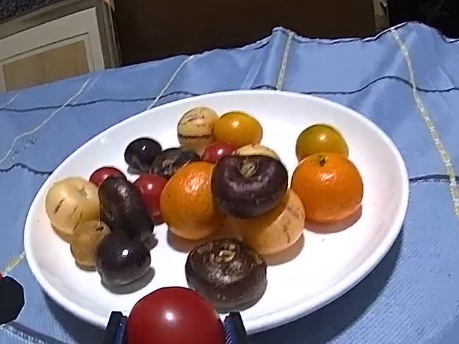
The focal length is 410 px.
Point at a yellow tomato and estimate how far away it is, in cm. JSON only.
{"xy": [234, 128], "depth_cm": 29.9}
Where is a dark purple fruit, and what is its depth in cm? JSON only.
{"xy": [248, 187], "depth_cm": 20.6}
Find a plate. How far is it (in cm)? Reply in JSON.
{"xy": [333, 261], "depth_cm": 21.5}
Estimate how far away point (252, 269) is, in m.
0.202
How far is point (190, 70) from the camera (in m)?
0.518
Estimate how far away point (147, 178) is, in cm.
27.2
